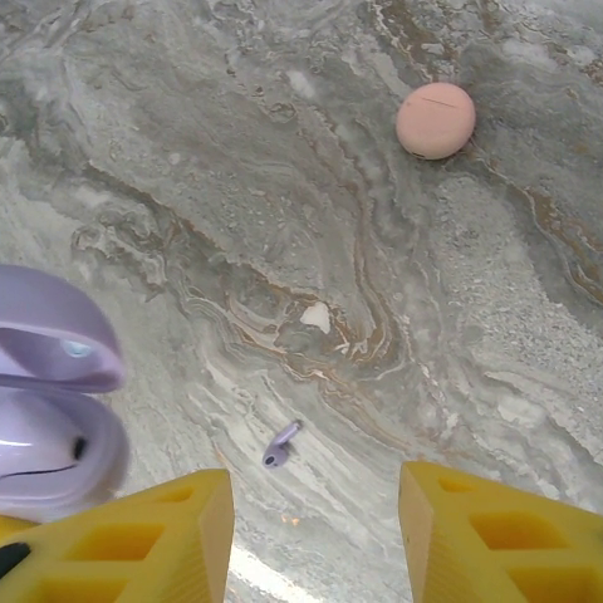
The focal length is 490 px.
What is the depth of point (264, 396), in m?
0.32
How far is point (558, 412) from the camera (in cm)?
26.7
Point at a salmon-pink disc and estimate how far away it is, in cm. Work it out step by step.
Pixel: (437, 113)
Opposite edges: (396, 121), (474, 121)
Span in pixels = 474 - 396 = 78 px
Physical span ≈ 4.8 cm
Distance = focal length × physical span / span in pixels = 490 × 4.8 / 78 = 30.2 cm
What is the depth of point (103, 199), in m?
0.40
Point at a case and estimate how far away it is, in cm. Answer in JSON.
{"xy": [10, 348], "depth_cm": 8.4}
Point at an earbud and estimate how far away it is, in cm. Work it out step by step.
Pixel: (275, 455)
Opposite edges: (269, 467), (291, 424)
Span in pixels = √((291 - 269)² + (467 - 424)²) = 48 px
Physical span ≈ 3.0 cm
Distance = focal length × physical span / span in pixels = 490 × 3.0 / 48 = 30.6 cm
